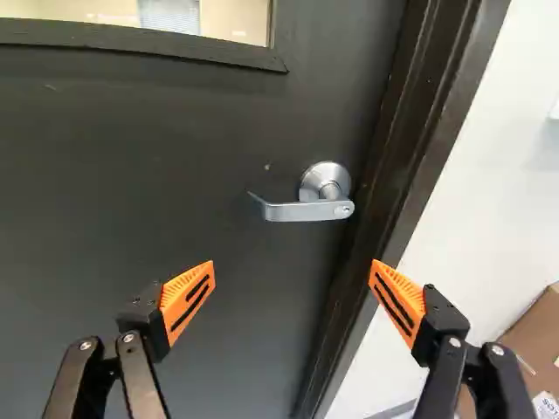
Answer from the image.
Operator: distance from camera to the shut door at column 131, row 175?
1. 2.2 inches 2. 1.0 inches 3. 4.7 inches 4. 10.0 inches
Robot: 4
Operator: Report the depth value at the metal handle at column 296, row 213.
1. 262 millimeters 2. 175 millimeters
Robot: 1
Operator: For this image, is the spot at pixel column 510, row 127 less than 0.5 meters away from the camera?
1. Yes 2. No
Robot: 1
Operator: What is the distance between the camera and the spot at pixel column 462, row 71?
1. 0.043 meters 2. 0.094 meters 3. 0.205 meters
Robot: 3
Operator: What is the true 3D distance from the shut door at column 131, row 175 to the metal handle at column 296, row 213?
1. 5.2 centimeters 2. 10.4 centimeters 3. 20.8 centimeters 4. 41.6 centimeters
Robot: 3
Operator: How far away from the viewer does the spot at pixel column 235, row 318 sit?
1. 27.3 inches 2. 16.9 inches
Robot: 2
